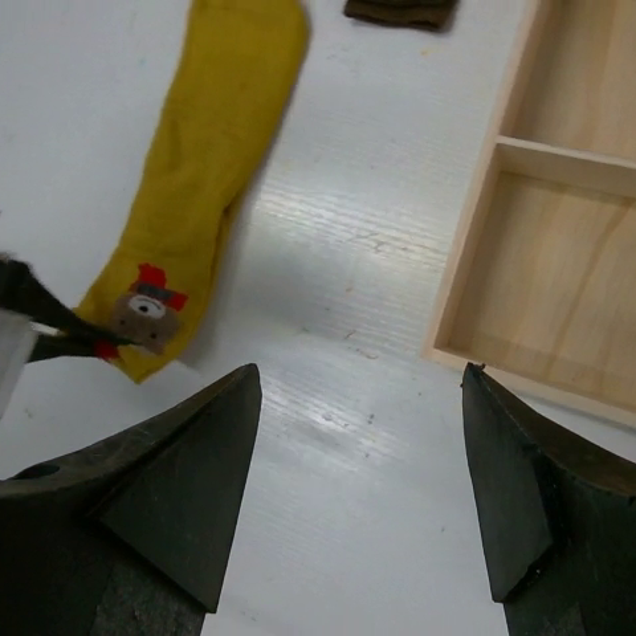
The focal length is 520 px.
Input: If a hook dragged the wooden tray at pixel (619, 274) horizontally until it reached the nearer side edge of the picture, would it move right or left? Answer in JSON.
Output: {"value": "right"}
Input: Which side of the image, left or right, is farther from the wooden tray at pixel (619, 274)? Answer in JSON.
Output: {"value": "left"}
